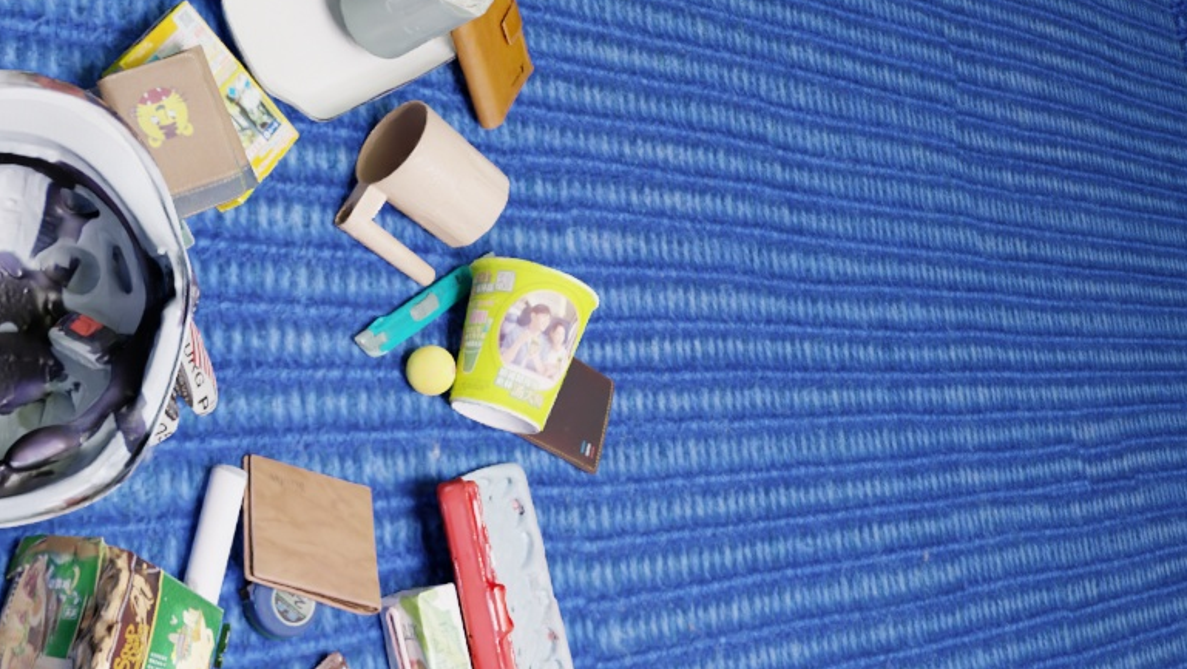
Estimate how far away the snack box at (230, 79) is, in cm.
107.4
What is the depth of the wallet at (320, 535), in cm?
103.4
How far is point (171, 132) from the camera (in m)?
1.00
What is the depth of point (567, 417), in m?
1.25
